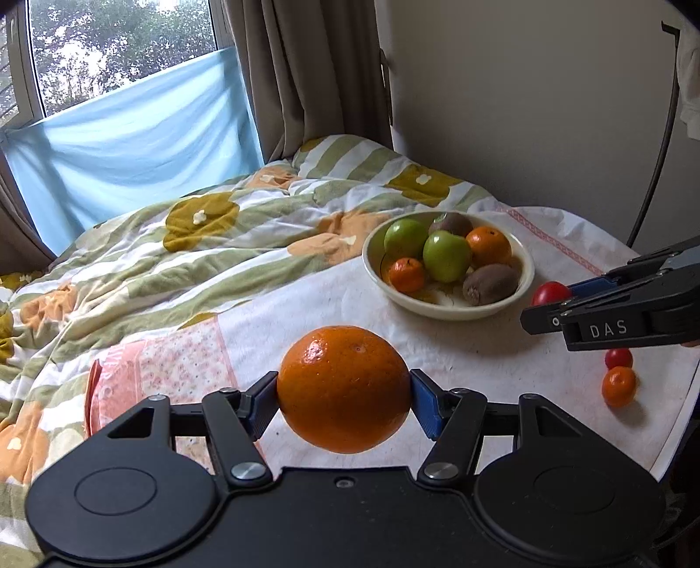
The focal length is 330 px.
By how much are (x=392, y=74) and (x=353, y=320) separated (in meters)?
1.364

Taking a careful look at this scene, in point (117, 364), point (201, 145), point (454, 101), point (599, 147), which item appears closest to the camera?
point (117, 364)

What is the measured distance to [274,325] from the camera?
348mm

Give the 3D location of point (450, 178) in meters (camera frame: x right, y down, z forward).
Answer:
(0.321, -0.379, 0.908)

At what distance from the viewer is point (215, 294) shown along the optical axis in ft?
2.241

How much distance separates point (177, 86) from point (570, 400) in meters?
1.598

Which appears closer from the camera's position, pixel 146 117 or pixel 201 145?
pixel 146 117

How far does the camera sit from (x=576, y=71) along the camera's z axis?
0.540m

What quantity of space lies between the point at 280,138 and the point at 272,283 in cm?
83.8

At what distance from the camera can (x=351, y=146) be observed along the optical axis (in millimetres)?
1096

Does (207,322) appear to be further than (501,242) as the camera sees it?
Yes

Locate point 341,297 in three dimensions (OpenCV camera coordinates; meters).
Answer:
(-0.004, -0.007, 0.370)

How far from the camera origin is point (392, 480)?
60mm

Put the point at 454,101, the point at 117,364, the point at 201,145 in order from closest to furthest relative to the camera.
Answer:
1. the point at 117,364
2. the point at 454,101
3. the point at 201,145

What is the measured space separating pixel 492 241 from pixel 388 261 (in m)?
0.126

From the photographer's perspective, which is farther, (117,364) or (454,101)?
(454,101)

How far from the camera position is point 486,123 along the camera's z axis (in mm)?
934

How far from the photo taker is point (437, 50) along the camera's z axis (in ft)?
3.016

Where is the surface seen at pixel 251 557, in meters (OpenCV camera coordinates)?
(-0.015, 0.041, 0.039)

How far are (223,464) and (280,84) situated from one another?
1.295 meters

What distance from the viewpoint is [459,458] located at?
0.214 feet

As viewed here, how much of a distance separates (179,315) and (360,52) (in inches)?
51.49

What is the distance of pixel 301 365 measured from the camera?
0.126m
